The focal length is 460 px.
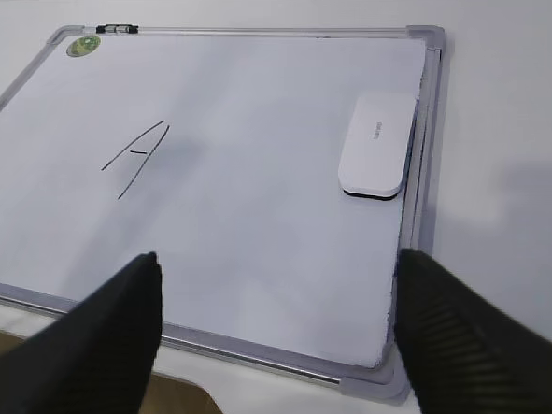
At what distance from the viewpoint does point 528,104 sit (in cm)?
47.9

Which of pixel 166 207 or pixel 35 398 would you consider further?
pixel 166 207

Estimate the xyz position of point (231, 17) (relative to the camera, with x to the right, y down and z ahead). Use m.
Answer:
(-0.066, -0.281, 0.669)

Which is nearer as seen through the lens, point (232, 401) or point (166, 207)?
point (232, 401)

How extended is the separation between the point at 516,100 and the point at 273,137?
0.26m

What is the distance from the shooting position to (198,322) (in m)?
0.41

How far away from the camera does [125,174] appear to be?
20.84 inches

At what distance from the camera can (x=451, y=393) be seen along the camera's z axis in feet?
0.29

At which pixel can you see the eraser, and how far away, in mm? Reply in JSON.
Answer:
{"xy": [379, 143], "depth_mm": 447}

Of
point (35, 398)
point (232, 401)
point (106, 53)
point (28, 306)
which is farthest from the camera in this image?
point (106, 53)

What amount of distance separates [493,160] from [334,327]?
230 mm

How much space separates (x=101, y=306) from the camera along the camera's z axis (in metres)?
0.09

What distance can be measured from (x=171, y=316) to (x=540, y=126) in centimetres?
40.3

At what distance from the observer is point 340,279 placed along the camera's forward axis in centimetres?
40.4

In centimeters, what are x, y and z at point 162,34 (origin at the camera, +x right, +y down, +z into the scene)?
(-17.0, -25.8, 67.7)

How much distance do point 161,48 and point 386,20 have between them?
31.8 centimetres

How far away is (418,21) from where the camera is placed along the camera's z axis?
0.59 meters

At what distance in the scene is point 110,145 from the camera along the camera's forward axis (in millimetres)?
562
